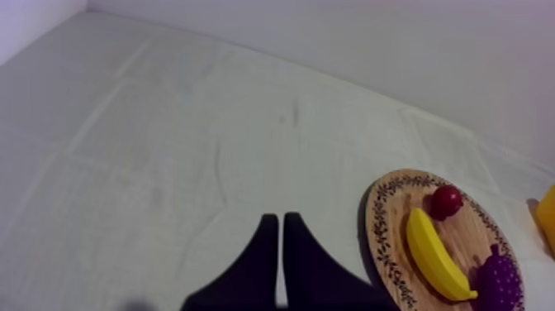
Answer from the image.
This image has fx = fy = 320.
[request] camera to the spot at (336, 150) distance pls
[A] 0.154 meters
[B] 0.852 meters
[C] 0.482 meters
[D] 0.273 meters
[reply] [C] 0.482 meters
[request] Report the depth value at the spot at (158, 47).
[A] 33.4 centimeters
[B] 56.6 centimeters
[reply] [B] 56.6 centimeters
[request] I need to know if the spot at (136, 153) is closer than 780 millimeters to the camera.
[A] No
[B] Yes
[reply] [B] Yes
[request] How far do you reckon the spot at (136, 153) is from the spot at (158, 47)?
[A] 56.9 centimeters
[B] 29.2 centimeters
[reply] [B] 29.2 centimeters
